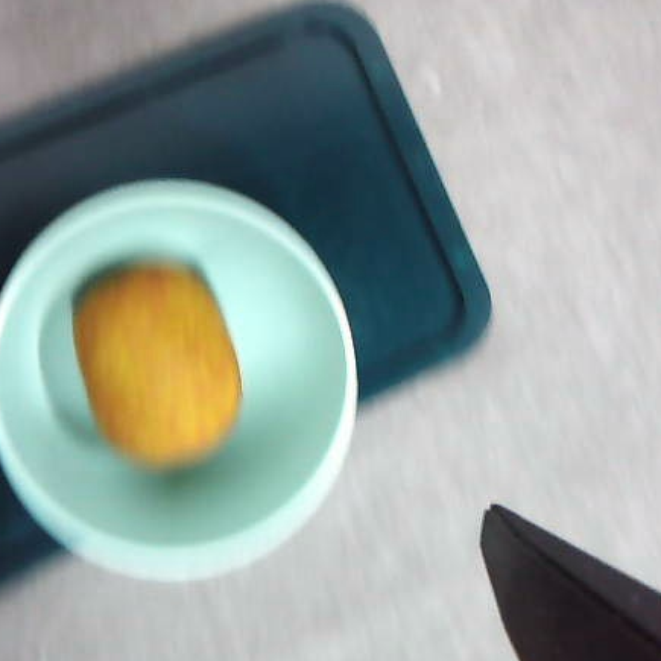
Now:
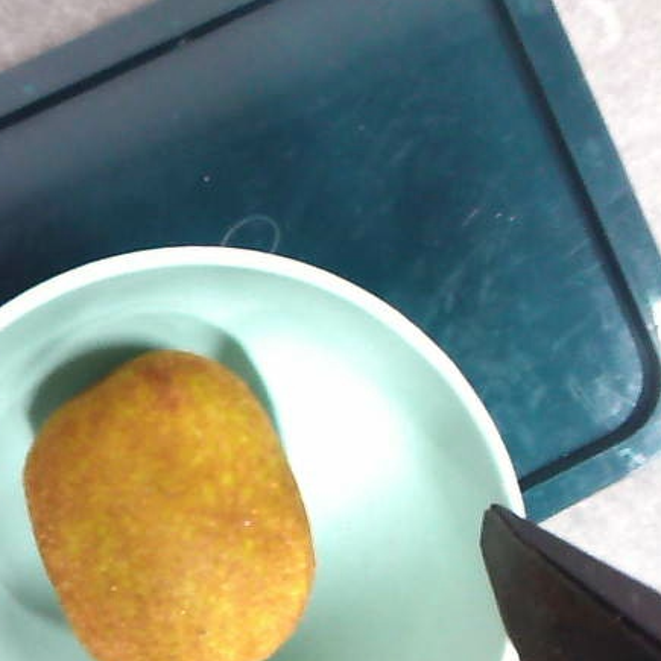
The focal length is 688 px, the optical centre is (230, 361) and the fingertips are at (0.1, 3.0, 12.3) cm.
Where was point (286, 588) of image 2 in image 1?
[224, 399]
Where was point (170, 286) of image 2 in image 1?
[164, 223]
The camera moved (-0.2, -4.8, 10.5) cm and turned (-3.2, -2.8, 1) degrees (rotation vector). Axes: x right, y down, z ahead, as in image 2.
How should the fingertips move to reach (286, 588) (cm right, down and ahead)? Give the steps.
Same point in image 1: (224, 399)
Lens distortion: small
Without the rotation = (224, 399) rotated by (3.2, 2.8, -1) degrees = (258, 360)
Parallax in y = 360 − 588 = -228 px
Pixels from centre = 360 − 361 = -1 px
Depth = (focal length × move down − pixels from centre × move ahead) / parallax = (688 × (-4.8) − (-1) × 10.5) / (-228) = (-3302.4 − (-10.5)) / (-228) = -3291.9 / (-228) = 14.4 cm
Right of the camera = (x − centre x) × depth / focal length = (286 − 230) × 14.4 / 688 = 1.2 cm
Down from the camera = (y − centre y) × depth / focal length = (588 − 361) × 14.4 / 688 = 4.8 cm
From the fingertips = (right, down, depth) − fingertips = (1.2, 4.8, 14.4) − (0.1, 3.0, 12.3) = (1.1, 1.8, 2.1) cm
Between the fingers? no
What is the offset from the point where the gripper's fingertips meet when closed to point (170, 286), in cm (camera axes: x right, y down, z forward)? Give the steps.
Same point in image 1: (164, 223)
Lens distortion: small
Without the rotation = (164, 223) rotated by (3.2, 2.8, -1) degrees = (194, 184)
Parallax in y = 184 − 286 = -102 px
Pixels from centre = 184 − 361 = -177 px
Depth = (focal length × move down − pixels from centre × move ahead) / parallax = (688 × (-4.8) − (-177) × 10.5) / (-102) = (-3302.4 − (-1858.5)) / (-102) = -1443.9 / (-102) = 14.2 cm
Right of the camera = (x − centre x) × depth / focal length = (170 − 230) × 14.2 / 688 = -1.2 cm
Down from the camera = (y − centre y) × depth / focal length = (286 − 361) × 14.2 / 688 = -1.5 cm
From the fingertips = (right, down, depth) − fingertips = (-1.2, -1.5, 14.2) − (0.1, 3.0, 12.3) = (-1.3, -4.5, 1.9) cm
Between the fingers? no
